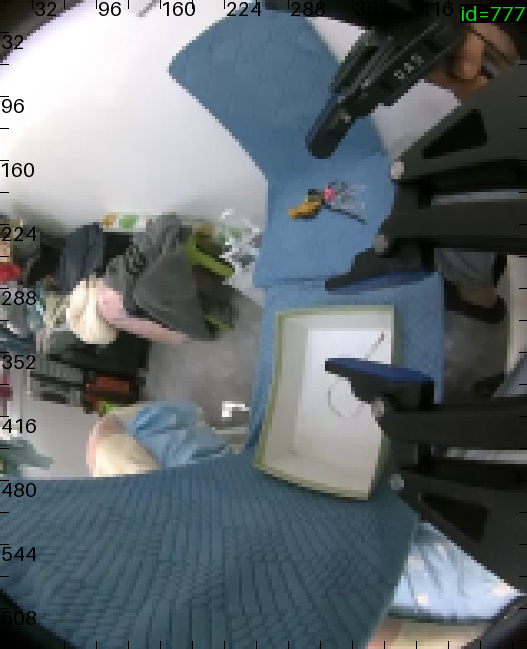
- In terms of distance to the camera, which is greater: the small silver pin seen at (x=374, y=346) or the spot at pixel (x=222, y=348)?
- The spot at pixel (x=222, y=348) is further.
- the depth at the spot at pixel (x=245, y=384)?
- The camera is 103.9 cm from the spot at pixel (x=245, y=384).
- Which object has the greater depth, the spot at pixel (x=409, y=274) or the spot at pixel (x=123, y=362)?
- The more distant is the spot at pixel (x=123, y=362).
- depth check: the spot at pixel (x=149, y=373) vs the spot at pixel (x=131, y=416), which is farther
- The spot at pixel (x=149, y=373) is further away.
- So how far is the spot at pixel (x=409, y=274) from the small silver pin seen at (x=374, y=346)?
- Somewhere around 33.2 cm.
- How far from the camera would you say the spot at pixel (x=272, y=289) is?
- Maybe 53.1 cm.
